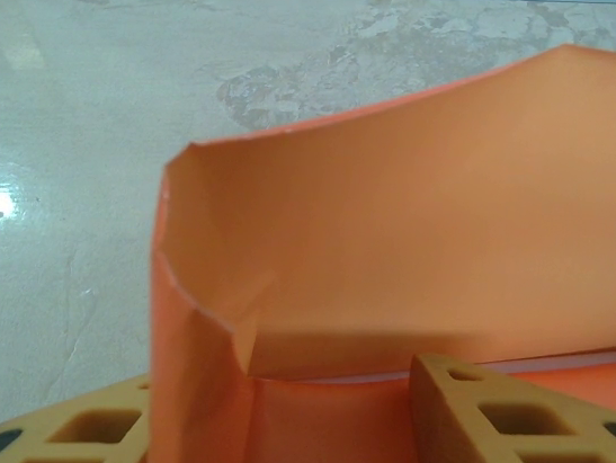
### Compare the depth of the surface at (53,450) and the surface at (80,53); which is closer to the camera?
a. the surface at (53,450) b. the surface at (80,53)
a. the surface at (53,450)

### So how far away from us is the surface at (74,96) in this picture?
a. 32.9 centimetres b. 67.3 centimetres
a. 32.9 centimetres

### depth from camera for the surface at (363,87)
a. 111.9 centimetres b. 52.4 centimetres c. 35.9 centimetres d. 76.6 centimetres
c. 35.9 centimetres

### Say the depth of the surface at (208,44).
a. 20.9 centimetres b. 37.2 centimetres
b. 37.2 centimetres

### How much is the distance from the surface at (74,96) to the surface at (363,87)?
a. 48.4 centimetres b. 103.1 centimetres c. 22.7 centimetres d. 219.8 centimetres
c. 22.7 centimetres

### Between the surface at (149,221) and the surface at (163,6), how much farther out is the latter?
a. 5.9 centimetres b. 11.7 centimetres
b. 11.7 centimetres

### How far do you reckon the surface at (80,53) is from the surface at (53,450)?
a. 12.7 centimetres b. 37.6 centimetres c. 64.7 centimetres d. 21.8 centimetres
b. 37.6 centimetres

